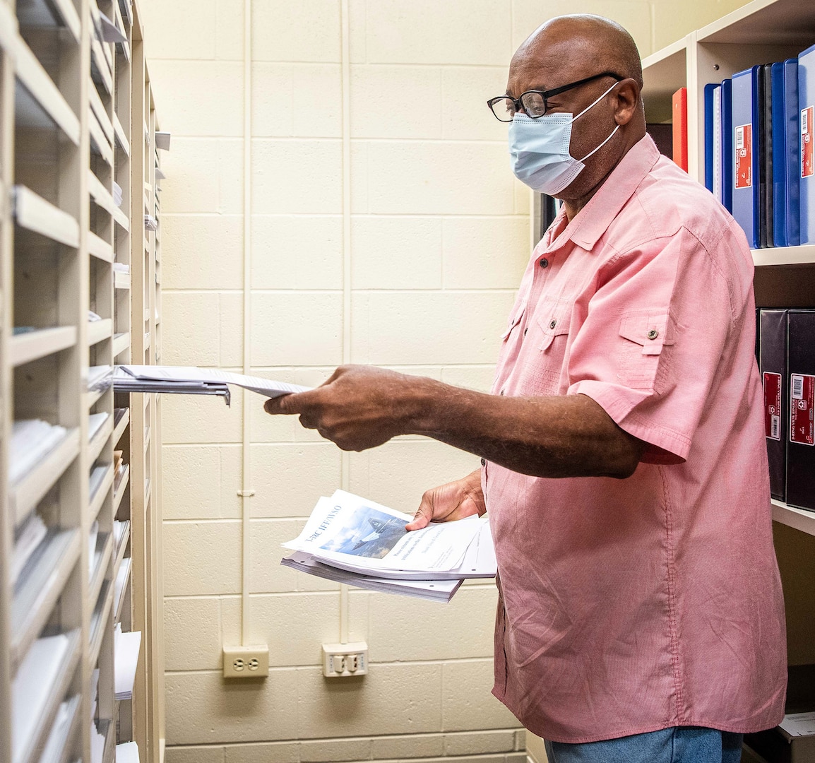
Width of the blue binder near [784, 155] greater than 0.019m? Answer yes or no.
=> yes
Check which is bigger: the black-framed eyeglasses or the printed booklet near [390, 549].
=> The bigger one is the printed booklet.
How far off is the black-framed eyeglasses from whoever took this picture? Report lengths in metres. A rough figure will do.
=> That's 1.5m.
Work out how far the blue binder near [784, 155] is from the camera's viewpoint. Report lengths in metres. A rough figure will do.
=> Estimated at 1.7m.
Tell me the distance from the viewpoint to the printed booklet near [390, 549]. Report lengths in metres. A rough figure will do.
=> 1.6m from the camera.
